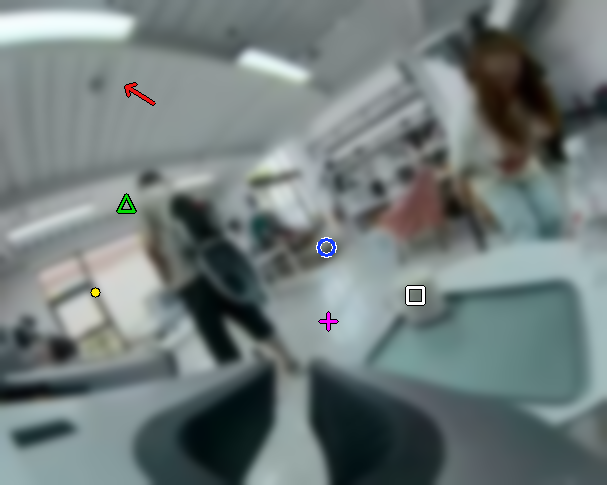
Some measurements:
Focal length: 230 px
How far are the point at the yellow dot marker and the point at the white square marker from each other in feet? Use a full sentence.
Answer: The Euclidean distance from the point at the yellow dot marker to the point at the white square marker measures 16.9 ft.
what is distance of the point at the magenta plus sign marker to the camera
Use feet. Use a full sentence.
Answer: The camera sees the point at the magenta plus sign marker at a depth of 7.0 ft.
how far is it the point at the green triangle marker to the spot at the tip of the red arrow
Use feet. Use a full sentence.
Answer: The 3D distance between the point at the green triangle marker and the spot at the tip of the red arrow comes to 9.3 ft.
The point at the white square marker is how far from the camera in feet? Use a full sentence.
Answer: The range from the camera to the point at the white square marker is 1.3 ft.
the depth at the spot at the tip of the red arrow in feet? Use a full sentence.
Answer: Relative to the camera, the spot at the tip of the red arrow sits at a depth of 5.1 ft.
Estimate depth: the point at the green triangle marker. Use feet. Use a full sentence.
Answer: In this image, the depth of the point at the green triangle marker is roughly 12.0 ft.
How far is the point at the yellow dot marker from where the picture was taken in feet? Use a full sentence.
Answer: The image puts the point at the yellow dot marker at a depth of 10.9 ft.
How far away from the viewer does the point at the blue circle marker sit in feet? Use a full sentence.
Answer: Looking through the camera, the point at the blue circle marker is about 15.5 ft away.
